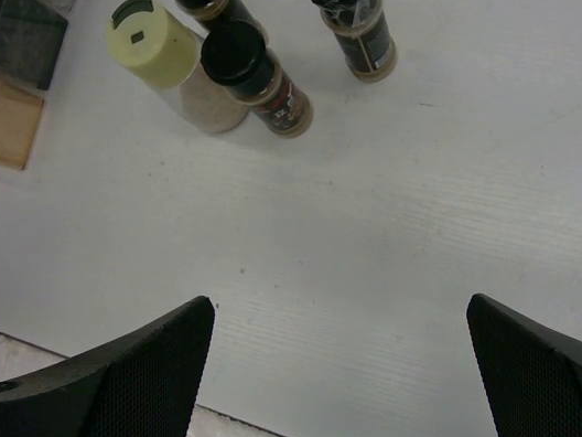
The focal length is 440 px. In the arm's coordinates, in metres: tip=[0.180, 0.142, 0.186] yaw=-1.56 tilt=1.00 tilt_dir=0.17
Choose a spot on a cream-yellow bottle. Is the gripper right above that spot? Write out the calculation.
Cream-yellow bottle: at (149, 42)
Going straight down, the gripper lands at: (402, 291)
Offset right in the image: about -0.139 m
Offset up in the image: about 0.151 m
Image right, in the arm's axes = (cos(yaw), sin(yaw)) = (cos(-1.56), sin(-1.56)) = (0.011, -1.000)
Image up, in the arm's axes = (-sin(yaw), cos(yaw)) = (1.000, 0.011)
Move = offset right * image right + offset up * image up = -0.139 * (0.011, -1.000) + 0.151 * (1.000, 0.011) = (0.149, 0.141) m
New position = tip + move = (0.180, 0.142) + (0.149, 0.141) = (0.329, 0.283) m
Length of the move = sqrt(0.149^2 + 0.141^2) = 0.205 m
Lined up (within 0.02 m)? 0.205 >= 0.02, so no
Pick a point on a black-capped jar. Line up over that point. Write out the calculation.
Black-capped jar: at (237, 59)
Going straight down, the gripper lands at: (402, 291)
Offset right in the image: about -0.081 m
Offset up in the image: about 0.133 m
Image right, in the arm's axes = (cos(yaw), sin(yaw)) = (cos(-1.56), sin(-1.56)) = (0.011, -1.000)
Image up, in the arm's axes = (-sin(yaw), cos(yaw)) = (1.000, 0.011)
Move = offset right * image right + offset up * image up = -0.081 * (0.011, -1.000) + 0.133 * (1.000, 0.011) = (0.132, 0.082) m
New position = tip + move = (0.180, 0.142) + (0.132, 0.082) = (0.312, 0.224) m
Length of the move = sqrt(0.132^2 + 0.082^2) = 0.155 m
Lined up already (within 0.02 m)? 0.155 >= 0.02, so no
